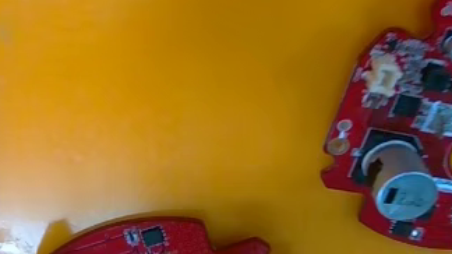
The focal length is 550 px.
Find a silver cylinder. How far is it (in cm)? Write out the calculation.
Pixel: (399, 182)
Edge pixels: (380, 144), (417, 217)
Apparent size = sqrt((417 - 380)^2 + (217 - 144)^2) = 82 px
Actual size ≈ 2.0 cm
Depth = focal length * actual size / apparent size = 550 * 2.0 / 82 = 13.4 cm
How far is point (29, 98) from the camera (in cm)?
14.4
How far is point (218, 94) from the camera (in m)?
0.148
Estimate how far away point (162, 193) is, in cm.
15.7
